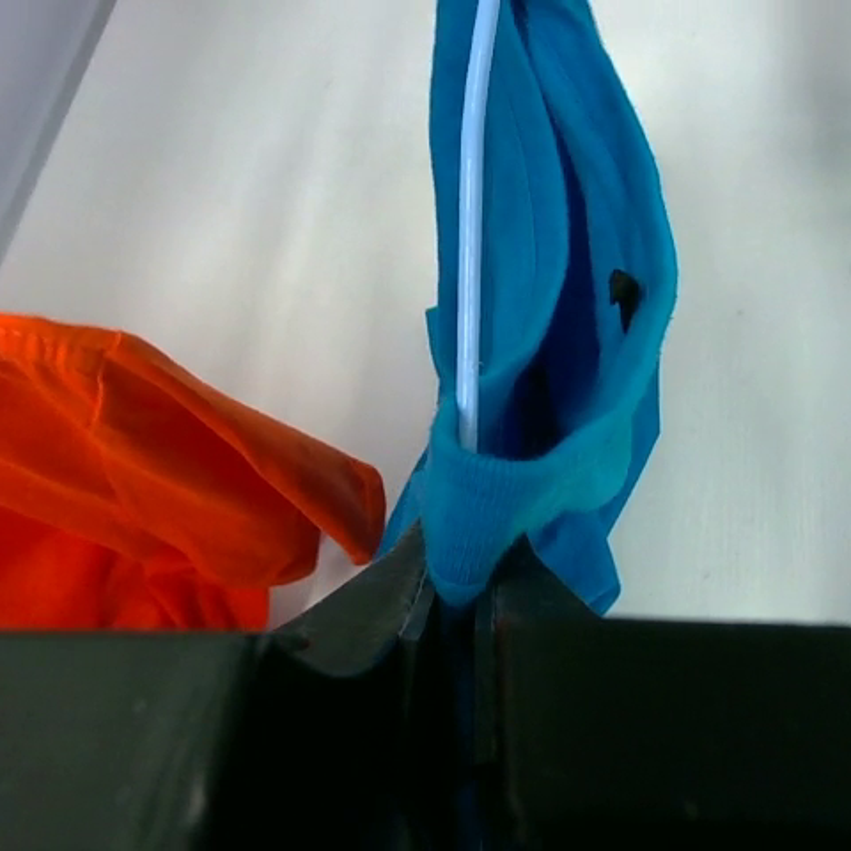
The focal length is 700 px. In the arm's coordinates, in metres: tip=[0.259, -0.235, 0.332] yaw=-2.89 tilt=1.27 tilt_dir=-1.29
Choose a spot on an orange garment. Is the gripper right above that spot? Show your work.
Orange garment: at (112, 495)
Where the gripper would land: (526, 650)
Error right in the picture ≈ -0.163 m
Error up in the picture ≈ 0.044 m
Picture right, in the arm's axes = (cos(yaw), sin(yaw)) = (cos(-2.89), sin(-2.89)) = (-0.969, -0.249)
Picture up, in the arm's axes = (-sin(yaw), cos(yaw)) = (0.249, -0.969)
Move = error right × picture right + error up × picture up = -0.163 × (-0.969, -0.249) + 0.044 × (0.249, -0.969) = (0.169, -0.002) m
Target = tip + move = (0.259, -0.235) + (0.169, -0.002) = (0.428, -0.237) m
Distance to move = √(0.169² + (-0.002)²) = 0.169 m
Lined up (within 0.02 m)? 0.169 ≥ 0.02, so no
